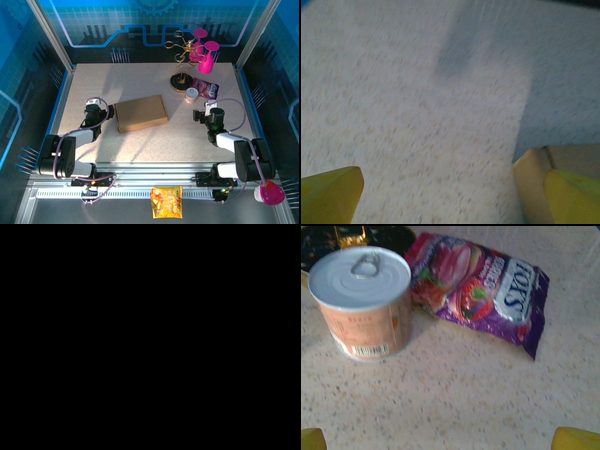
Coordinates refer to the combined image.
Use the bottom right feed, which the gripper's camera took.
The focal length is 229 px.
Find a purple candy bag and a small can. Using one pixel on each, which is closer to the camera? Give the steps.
Purple candy bag: at (480, 287), depth ≈ 21.4 cm
Small can: at (361, 301), depth ≈ 15.5 cm
Compare the depths: 15.5 < 21.4
Closer: small can
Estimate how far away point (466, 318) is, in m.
0.21
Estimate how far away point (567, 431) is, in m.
0.09
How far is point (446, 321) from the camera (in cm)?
23.2
